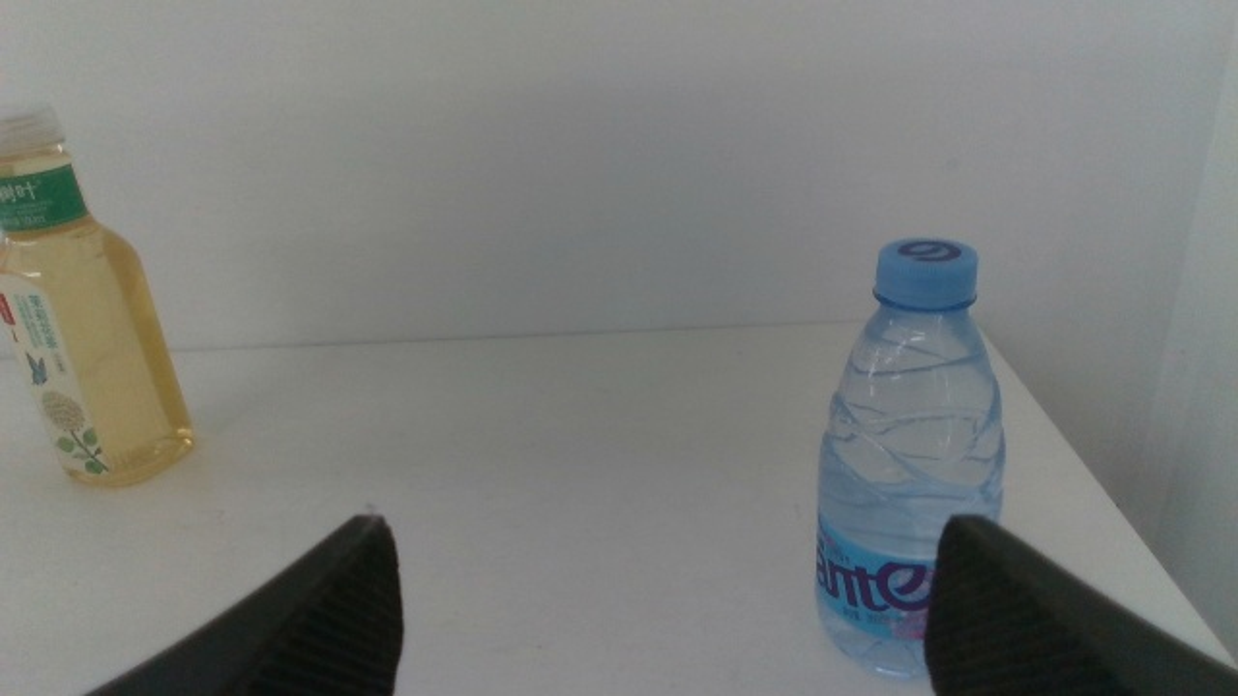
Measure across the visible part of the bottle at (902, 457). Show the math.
Physical size ≈ 6.1 cm
Edge pixels: (821, 453), (1003, 462)
Size in the image = √((1003 − 821)² + (462 − 453)²) = 182 px
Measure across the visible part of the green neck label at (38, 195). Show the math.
Physical size ≈ 2.5 cm
Edge pixels: (34, 175), (45, 226)
Size in the image = √((45 − 34)² + (226 − 175)²) = 52 px
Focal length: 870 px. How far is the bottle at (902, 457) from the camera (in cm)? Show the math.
Depth = focal length × physical size / size in the image = 870 × 6.1 / 182 = 29.2 cm
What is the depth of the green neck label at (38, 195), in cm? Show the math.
Depth = focal length × physical size / size in the image = 870 × 2.5 / 52 = 41.8 cm
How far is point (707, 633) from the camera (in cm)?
36.4
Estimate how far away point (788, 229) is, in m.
0.612
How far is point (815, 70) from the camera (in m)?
0.564
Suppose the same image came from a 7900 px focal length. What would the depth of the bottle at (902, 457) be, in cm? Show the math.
Depth = focal length × physical size / size in the image = 7900 × 6.1 / 182 = 264.8 cm
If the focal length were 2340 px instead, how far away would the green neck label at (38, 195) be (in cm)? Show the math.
Depth = focal length × physical size / size in the image = 2340 × 2.5 / 52 = 112.5 cm
